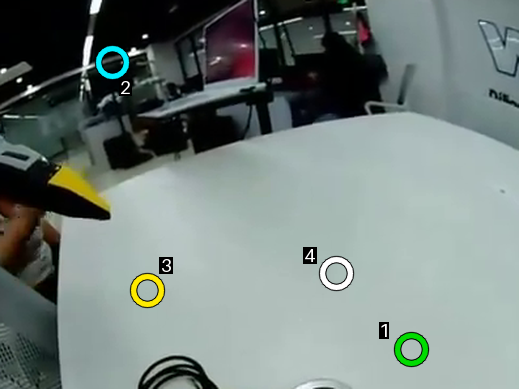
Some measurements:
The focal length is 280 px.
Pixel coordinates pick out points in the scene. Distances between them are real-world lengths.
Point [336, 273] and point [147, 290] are 5.9 inches apart.
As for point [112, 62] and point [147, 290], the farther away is point [112, 62].
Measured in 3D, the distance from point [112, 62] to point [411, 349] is 185.0 inches.
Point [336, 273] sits 7.8 inches from the camera.
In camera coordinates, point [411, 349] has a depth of 5.2 inches.
